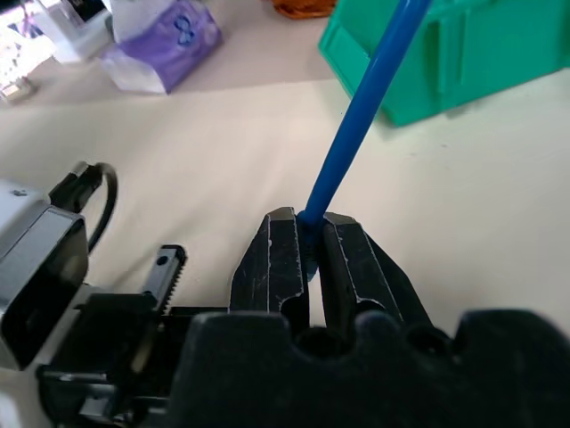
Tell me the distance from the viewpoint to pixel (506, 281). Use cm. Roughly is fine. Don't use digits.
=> Fifteen centimetres.
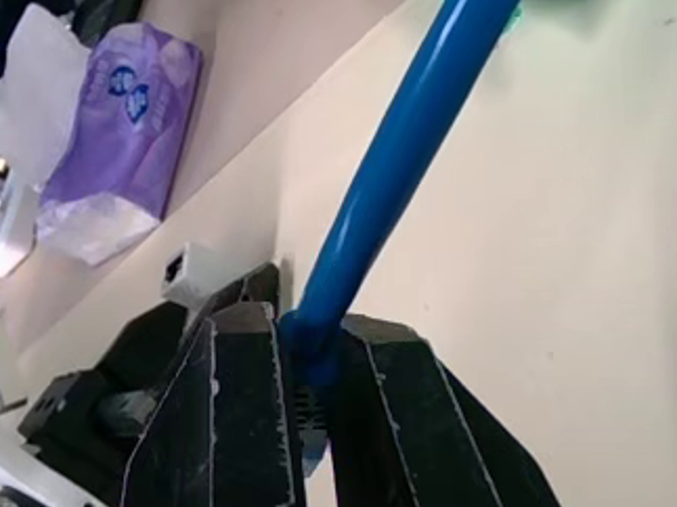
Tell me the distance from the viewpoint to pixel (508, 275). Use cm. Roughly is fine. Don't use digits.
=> Twenty-two centimetres.
